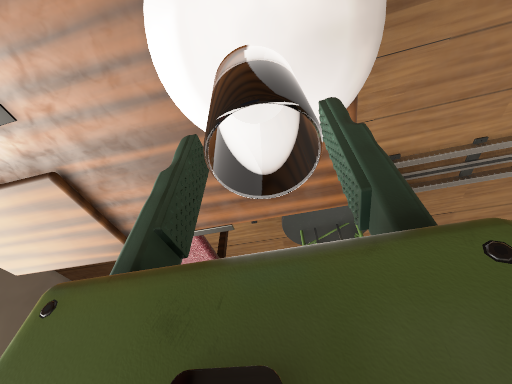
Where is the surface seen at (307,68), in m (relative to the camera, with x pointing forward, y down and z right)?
(0.266, -0.142, 0.059)

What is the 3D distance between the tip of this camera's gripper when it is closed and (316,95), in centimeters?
18.3

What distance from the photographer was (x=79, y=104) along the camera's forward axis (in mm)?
315

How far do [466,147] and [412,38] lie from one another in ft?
2.221

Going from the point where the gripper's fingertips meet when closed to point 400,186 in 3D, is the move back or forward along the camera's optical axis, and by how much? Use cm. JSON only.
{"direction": "back", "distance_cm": 7.3}

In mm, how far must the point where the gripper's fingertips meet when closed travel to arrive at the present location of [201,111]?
191

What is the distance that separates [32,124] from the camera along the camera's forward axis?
0.335 meters

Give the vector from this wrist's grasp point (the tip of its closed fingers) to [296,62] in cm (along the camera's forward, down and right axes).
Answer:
(12.1, -10.8, 4.4)

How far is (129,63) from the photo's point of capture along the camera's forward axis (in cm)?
28.0

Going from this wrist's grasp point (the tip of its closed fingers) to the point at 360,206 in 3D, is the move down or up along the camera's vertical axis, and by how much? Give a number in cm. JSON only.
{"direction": "down", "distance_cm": 4.3}

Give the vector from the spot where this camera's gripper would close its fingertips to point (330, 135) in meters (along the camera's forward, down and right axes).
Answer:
(-0.038, 0.013, 0.031)

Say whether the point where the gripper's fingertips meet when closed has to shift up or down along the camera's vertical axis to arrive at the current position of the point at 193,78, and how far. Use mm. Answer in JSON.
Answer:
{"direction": "up", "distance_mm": 96}

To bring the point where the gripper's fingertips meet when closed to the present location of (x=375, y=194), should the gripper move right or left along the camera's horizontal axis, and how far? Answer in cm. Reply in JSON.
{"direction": "right", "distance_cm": 3.4}

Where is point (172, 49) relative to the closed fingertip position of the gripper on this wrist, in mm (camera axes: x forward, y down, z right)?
(114, -119, -94)

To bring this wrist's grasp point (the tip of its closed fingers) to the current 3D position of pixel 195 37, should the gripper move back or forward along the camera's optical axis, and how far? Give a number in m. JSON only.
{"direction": "forward", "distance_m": 0.105}

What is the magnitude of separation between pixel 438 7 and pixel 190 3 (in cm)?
105.1

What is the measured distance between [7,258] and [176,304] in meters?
0.778

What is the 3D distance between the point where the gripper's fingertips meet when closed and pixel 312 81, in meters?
0.177

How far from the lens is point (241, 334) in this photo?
0.132 ft

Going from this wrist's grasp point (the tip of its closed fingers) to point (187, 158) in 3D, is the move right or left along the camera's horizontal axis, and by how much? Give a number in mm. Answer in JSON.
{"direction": "left", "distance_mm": 37}
